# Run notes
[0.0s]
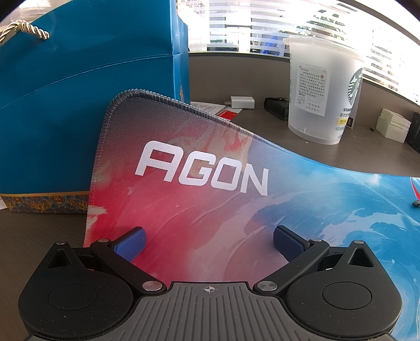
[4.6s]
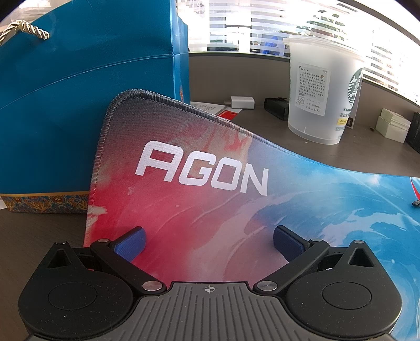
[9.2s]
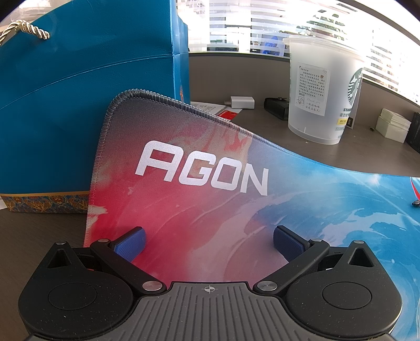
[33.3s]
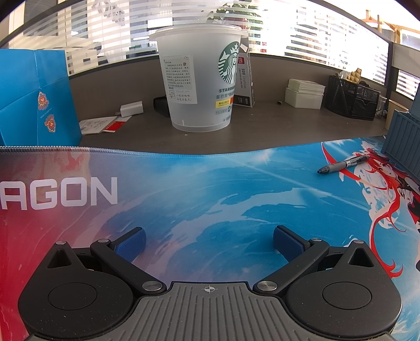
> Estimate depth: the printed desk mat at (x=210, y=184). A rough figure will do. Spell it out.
Twenty-one centimetres
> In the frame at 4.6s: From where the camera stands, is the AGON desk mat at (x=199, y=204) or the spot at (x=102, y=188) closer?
The spot at (x=102, y=188)
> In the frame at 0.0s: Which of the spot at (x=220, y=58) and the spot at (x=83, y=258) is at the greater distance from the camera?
The spot at (x=220, y=58)
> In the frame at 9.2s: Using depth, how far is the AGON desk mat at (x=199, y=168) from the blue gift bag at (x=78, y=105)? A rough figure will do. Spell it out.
Ten centimetres
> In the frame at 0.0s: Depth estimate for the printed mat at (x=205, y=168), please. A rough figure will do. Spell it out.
Sixteen centimetres
